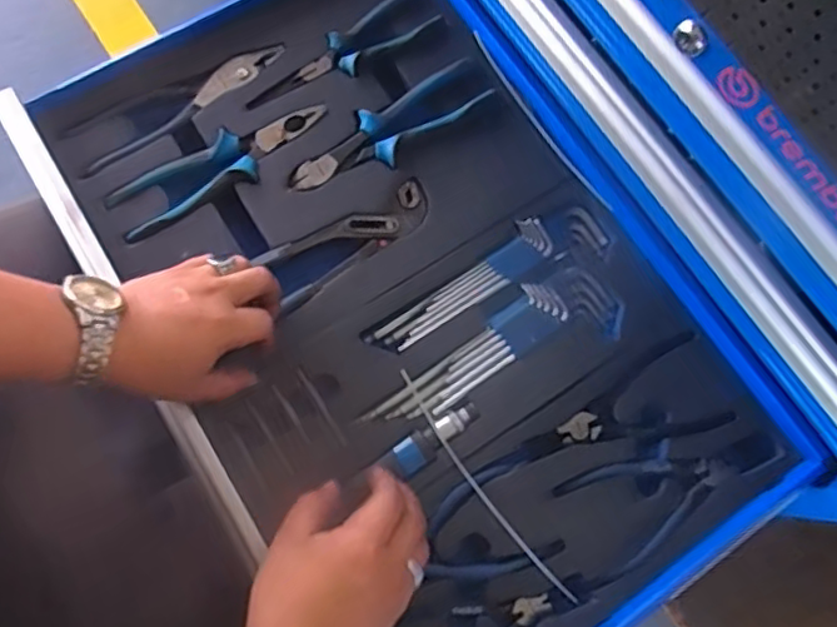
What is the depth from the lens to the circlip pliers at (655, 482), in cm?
54.9
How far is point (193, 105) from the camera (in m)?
0.623
